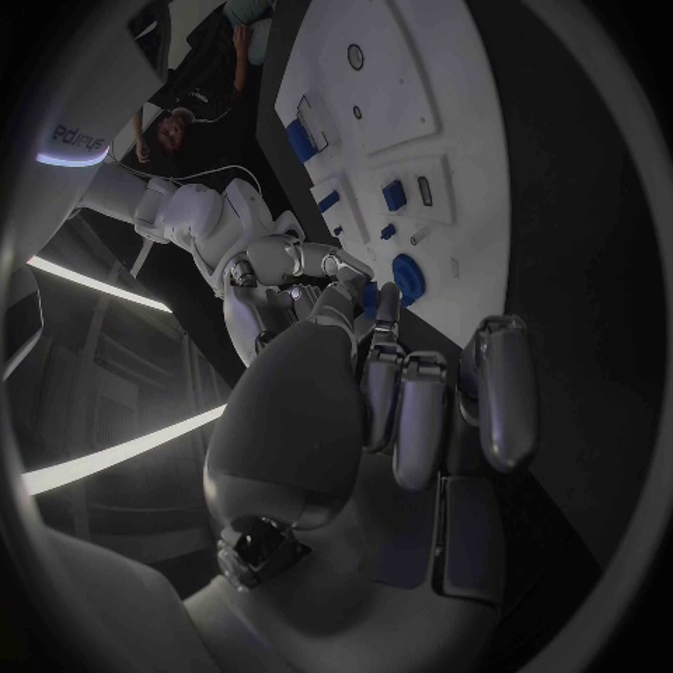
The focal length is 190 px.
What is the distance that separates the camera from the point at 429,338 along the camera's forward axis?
0.33 m

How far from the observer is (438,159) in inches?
4.64

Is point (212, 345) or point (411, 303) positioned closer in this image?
point (411, 303)

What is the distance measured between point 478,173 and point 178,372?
294.6cm

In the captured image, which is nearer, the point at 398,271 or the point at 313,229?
the point at 398,271

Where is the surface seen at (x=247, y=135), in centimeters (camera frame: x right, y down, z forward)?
(-37.0, -64.8, 54.6)

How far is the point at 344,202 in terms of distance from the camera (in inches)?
11.43

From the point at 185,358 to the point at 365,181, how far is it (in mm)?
2878

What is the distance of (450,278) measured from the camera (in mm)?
198

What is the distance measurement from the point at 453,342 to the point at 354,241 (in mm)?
228

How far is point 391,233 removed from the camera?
0.24 meters

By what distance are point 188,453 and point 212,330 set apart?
1832 millimetres

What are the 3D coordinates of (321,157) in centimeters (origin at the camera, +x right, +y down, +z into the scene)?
(-3.2, -25.1, 27.7)

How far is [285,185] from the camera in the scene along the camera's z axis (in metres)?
0.58

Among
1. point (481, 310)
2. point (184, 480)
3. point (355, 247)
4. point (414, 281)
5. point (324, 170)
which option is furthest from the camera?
point (184, 480)

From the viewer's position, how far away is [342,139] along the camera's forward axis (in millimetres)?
206

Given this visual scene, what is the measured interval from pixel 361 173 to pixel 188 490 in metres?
2.82

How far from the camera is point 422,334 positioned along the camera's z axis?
34.5 cm

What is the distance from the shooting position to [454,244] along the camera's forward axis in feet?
0.54

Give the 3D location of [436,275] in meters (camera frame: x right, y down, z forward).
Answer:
(0.122, -0.063, 0.219)

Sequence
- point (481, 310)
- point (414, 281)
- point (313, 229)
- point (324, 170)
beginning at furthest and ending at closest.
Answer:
point (313, 229) > point (324, 170) > point (414, 281) > point (481, 310)

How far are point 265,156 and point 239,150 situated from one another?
0.14m

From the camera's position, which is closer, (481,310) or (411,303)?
(481,310)
